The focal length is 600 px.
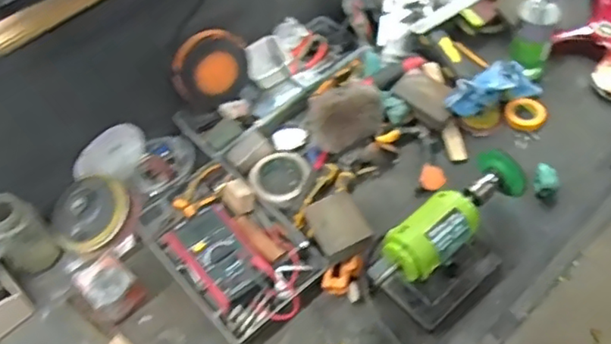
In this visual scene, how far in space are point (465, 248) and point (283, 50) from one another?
46.1 cm

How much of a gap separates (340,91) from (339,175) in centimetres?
13.5

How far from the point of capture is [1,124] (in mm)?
818

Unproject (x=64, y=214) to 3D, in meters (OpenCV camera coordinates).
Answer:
(-0.368, 0.064, 0.910)

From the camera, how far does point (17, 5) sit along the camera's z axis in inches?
23.47

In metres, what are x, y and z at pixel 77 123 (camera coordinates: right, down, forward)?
(-0.341, -0.073, 0.891)

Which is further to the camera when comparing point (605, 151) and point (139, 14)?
point (605, 151)

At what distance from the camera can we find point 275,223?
0.897 metres

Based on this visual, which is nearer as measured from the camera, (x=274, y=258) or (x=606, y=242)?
(x=274, y=258)

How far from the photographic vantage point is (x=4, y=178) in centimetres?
84.9

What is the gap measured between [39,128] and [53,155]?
2.03 inches

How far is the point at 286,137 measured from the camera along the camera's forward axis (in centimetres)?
101.7

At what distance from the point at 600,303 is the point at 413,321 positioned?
1.106 metres

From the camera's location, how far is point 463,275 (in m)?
0.816

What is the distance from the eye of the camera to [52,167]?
899 mm

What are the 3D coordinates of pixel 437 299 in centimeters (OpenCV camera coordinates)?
(18.1, 17.5, 81.5)

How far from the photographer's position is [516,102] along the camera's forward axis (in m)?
1.006

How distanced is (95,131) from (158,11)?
0.209 meters

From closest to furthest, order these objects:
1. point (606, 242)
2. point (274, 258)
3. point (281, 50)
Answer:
1. point (274, 258)
2. point (281, 50)
3. point (606, 242)

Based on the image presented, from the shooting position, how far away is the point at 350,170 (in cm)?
96.1

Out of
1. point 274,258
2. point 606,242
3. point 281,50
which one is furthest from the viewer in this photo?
point 606,242

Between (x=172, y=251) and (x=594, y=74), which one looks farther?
(x=594, y=74)

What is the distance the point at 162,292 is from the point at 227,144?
0.261 metres
